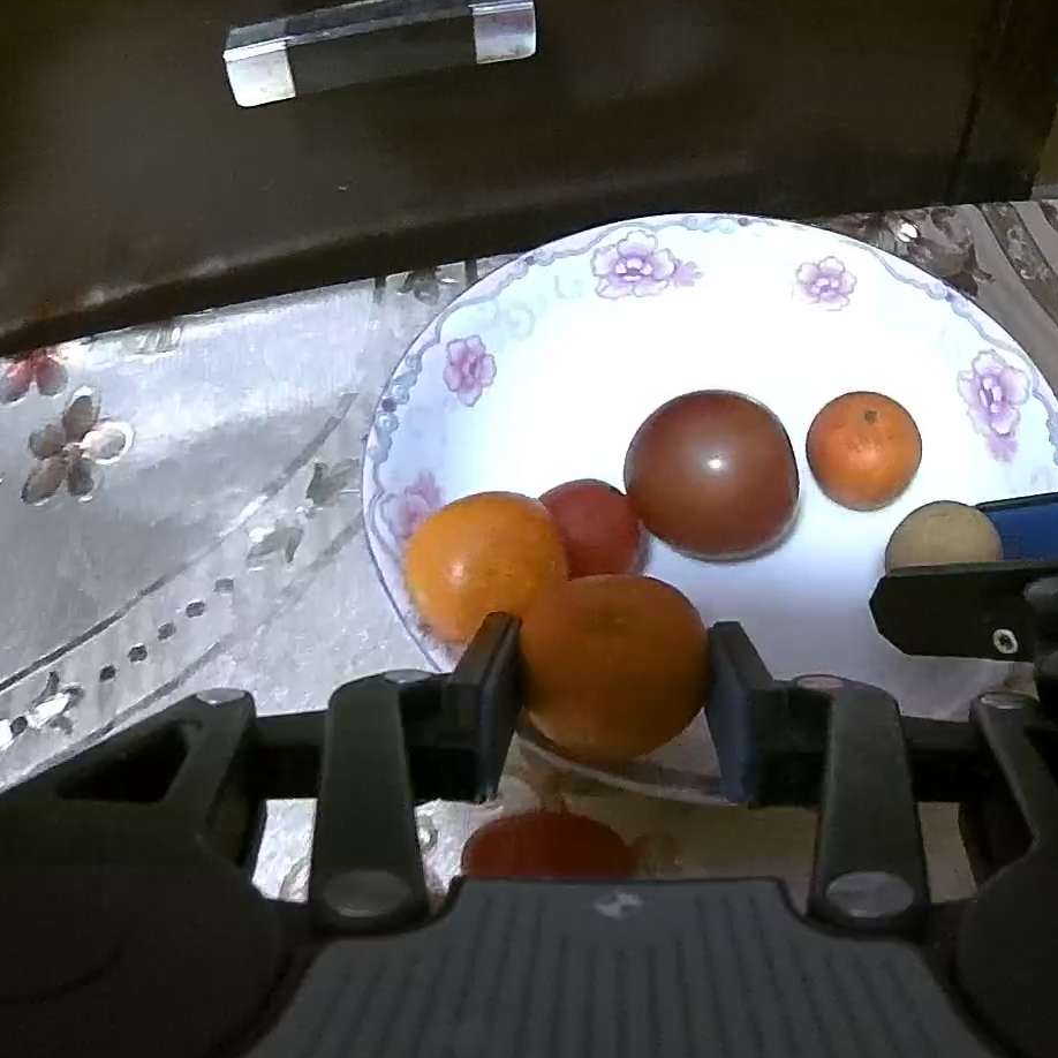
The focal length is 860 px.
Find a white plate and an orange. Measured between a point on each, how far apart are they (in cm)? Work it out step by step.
White plate: pixel (528, 385), depth ≈ 24.2 cm
Orange: pixel (483, 552), depth ≈ 16.4 cm
Gap across the image ≈ 3.7 cm
Depth gap = 24.2 − 16.4 = 7.8 cm
Distance = √(gap across the image² + depth gap²) = √(3.7² + 7.8²) = 8.6 cm
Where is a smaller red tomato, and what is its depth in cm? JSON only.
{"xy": [548, 843], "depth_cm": 15.0}
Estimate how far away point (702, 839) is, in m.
0.172
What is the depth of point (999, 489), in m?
0.211
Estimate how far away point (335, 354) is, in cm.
26.0
